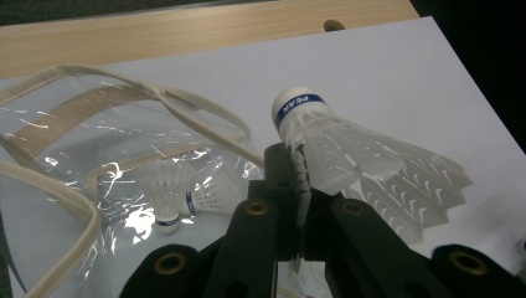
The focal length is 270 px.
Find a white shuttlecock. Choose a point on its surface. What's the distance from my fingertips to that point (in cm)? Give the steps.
Where the fingertips would meet: at (286, 167), depth ≈ 11.4 cm
White shuttlecock: at (163, 175), depth ≈ 31.5 cm
Ahead = object depth − fingertip depth = 31.5 − 11.4 = 20.1 cm
Right of the fingertips ≈ -12.7 cm
Down from the fingertips ≈ 2.3 cm
Distance = √(ahead² + right² + down²) = √(20.1² + (-12.7)² + 2.3²) = 23.9 cm
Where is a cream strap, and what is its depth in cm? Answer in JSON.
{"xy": [61, 193], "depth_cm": 18.5}
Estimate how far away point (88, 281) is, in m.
0.289
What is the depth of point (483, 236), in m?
0.436
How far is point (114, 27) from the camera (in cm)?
40.9
